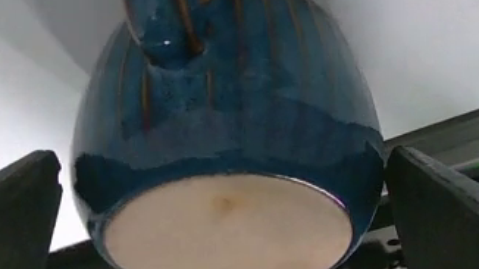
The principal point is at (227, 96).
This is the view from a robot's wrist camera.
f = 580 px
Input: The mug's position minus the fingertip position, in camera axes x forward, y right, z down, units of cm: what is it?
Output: [-2.9, 0.2, 0.0]
